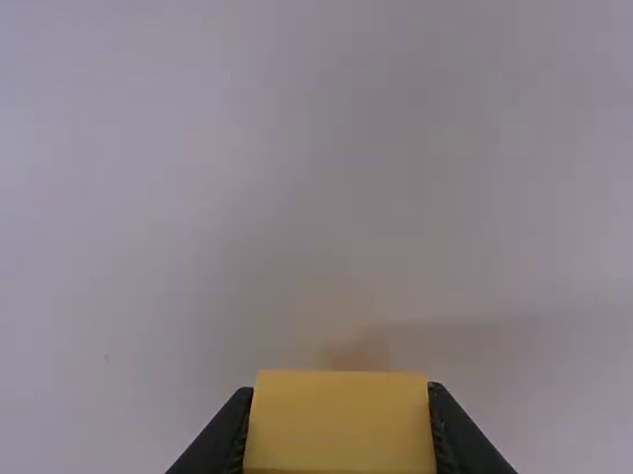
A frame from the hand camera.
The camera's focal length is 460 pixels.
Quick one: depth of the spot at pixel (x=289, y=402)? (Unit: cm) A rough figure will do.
8 centimeters.
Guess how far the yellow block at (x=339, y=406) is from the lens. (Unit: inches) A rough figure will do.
3 inches.
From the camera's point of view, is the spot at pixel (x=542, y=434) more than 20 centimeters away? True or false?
False.
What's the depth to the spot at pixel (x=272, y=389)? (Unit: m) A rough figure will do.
0.08 meters.
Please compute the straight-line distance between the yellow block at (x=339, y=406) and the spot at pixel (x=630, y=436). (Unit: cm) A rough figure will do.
10 centimeters.
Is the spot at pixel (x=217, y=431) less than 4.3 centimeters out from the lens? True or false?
False.
